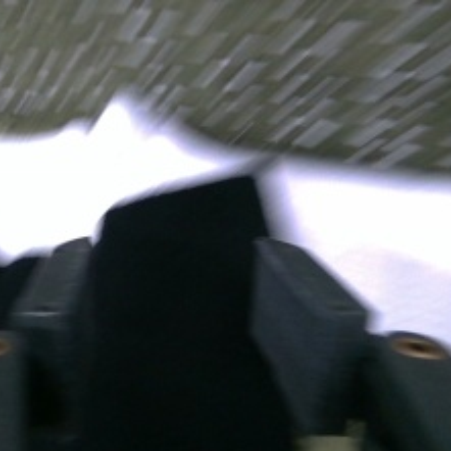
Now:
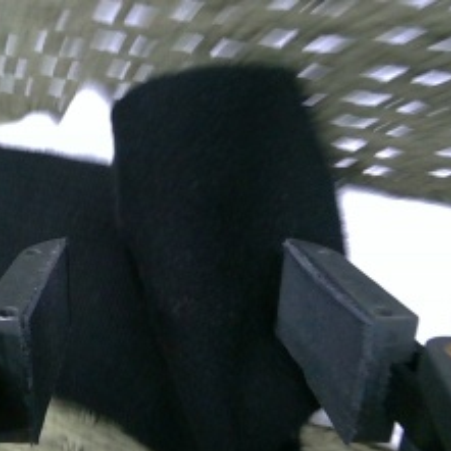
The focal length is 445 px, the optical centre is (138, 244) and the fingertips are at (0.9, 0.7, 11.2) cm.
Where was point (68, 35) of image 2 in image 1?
[99, 50]
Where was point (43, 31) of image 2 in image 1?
[81, 44]
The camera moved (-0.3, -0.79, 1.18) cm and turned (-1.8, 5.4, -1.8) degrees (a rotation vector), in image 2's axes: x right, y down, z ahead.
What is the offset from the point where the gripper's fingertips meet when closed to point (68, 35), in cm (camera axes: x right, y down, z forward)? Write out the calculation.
Match in image 1: (99, 50)
Lens distortion: small
Without the rotation = (99, 50) rotated by (1.8, -5.4, 1.8) degrees = (62, 29)
Parallax in x = 62 − 68 = -6 px, too small to triangulate
Depth by eye ≈ 14.1 cm
Right of the camera = (x − centre x) × depth ÷ focal length = (68 − 138) × 14.1 ÷ 445 = -2.2 cm
Down from the camera = (y − centre y) × depth ÷ focal length = (35 − 244) × 14.1 ÷ 445 = -6.6 cm
Offset = (right, down, depth) − fingertips = (-2.2, -6.6, 14.1) − (0.9, 0.7, 11.2) = (-3.1, -7.3, 2.9) cm
Would closing now pinch that exact spot? no
